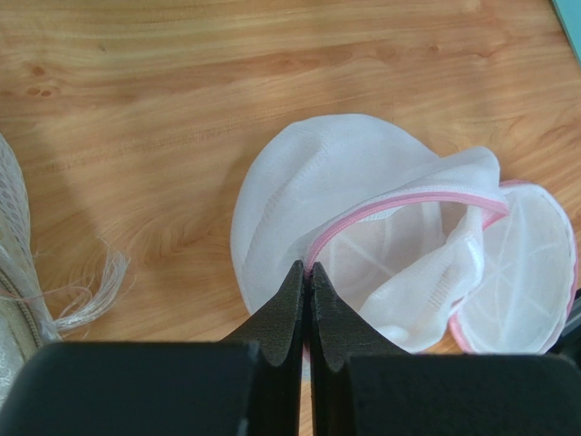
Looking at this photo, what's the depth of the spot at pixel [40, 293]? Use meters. 0.136 m
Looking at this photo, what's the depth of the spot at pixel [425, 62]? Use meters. 0.311 m
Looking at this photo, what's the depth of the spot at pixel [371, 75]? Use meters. 0.290 m
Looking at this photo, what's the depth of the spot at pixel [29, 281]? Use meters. 0.130 m
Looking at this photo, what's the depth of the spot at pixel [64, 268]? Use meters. 0.211 m
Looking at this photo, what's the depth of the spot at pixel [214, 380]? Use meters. 0.032 m
